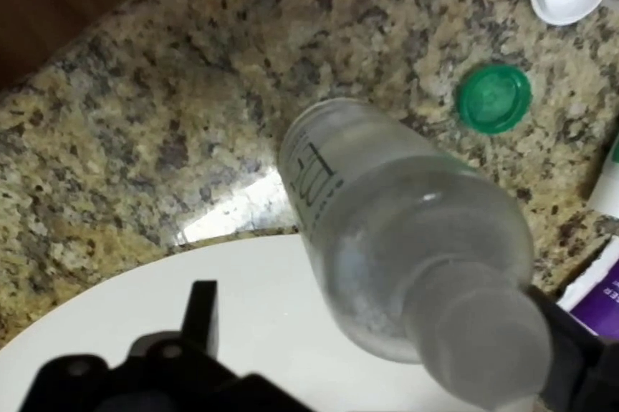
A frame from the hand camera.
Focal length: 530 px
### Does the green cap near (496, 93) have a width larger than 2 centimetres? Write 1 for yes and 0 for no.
1

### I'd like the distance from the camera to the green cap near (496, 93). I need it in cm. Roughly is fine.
around 24 centimetres

